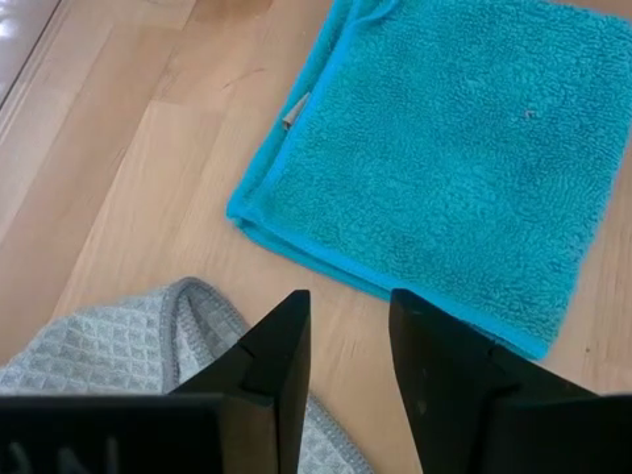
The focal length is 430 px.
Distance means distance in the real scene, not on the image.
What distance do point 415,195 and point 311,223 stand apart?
0.152 ft

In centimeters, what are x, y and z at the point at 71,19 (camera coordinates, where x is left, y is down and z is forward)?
(15.5, -13.8, 26.6)

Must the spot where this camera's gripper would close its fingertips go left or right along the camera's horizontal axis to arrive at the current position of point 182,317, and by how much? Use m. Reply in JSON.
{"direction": "left", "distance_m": 0.063}

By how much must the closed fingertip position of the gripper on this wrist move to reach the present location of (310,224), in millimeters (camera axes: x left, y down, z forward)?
(11, -25, 75)

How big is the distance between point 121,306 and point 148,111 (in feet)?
0.38

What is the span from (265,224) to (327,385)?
73mm

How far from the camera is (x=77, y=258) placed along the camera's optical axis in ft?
0.69

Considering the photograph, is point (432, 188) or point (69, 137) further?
point (69, 137)

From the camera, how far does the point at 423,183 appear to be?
0.18 m

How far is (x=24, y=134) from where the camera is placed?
0.790ft

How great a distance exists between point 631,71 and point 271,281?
7.02 inches

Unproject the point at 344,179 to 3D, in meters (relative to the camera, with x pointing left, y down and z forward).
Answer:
(-0.012, -0.025, 0.190)

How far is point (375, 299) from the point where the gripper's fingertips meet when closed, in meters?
0.08

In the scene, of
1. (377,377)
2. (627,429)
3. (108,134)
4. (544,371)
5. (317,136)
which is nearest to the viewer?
(627,429)

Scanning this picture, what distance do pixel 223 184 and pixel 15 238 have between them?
0.12 meters

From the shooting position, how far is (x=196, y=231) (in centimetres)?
20.8

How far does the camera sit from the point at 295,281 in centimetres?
19.3

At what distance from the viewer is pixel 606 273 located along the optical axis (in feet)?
0.58

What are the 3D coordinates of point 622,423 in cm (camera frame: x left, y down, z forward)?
(-2.7, 1.6, 3.7)

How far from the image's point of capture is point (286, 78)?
23.0cm

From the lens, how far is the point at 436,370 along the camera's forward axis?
0.07 m

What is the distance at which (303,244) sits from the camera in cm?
18.1

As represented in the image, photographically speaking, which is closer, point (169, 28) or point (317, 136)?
point (317, 136)

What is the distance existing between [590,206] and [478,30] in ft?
0.31

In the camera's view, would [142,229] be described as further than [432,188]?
Yes

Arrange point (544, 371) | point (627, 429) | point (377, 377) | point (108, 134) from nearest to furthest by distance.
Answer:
1. point (627, 429)
2. point (544, 371)
3. point (377, 377)
4. point (108, 134)

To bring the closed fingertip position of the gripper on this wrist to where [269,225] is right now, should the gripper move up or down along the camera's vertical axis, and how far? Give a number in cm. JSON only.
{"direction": "up", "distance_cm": 2.5}
